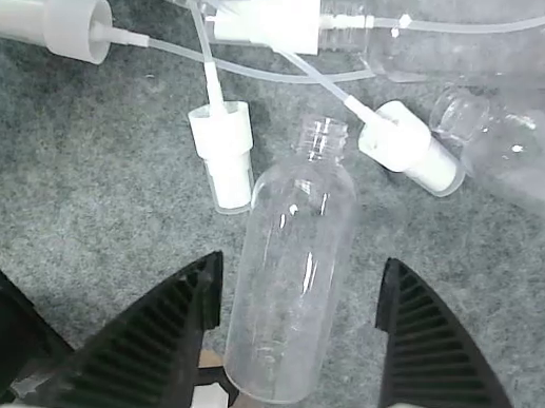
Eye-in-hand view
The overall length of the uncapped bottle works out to 5.2 in.
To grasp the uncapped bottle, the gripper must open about 1.9 in.
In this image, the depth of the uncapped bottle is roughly 8.2 in.
